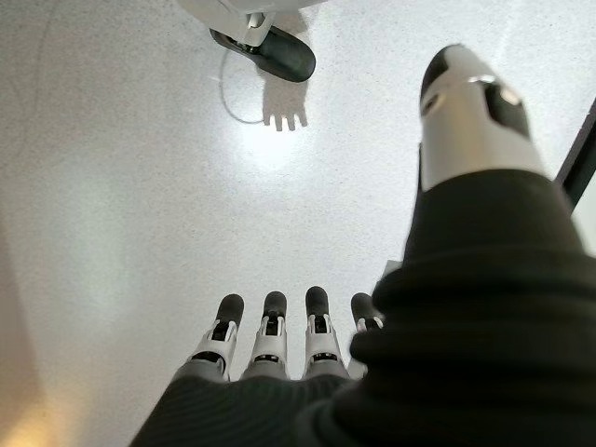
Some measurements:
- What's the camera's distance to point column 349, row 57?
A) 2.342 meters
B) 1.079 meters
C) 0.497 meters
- C
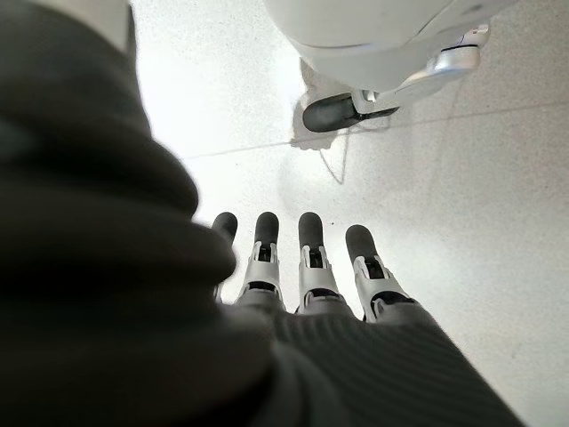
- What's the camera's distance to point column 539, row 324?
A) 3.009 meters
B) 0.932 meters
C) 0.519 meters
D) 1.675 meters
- C
